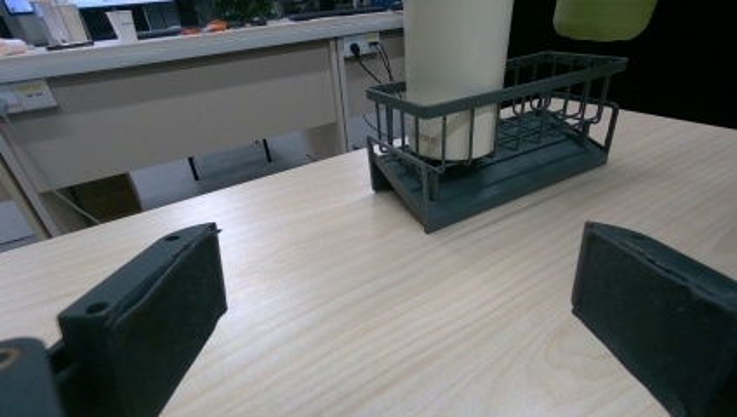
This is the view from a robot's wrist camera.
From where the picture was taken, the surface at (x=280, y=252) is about 0.30 meters away.
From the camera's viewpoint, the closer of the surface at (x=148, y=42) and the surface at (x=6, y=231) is the surface at (x=148, y=42).
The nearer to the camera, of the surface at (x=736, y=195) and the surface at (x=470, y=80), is the surface at (x=470, y=80).
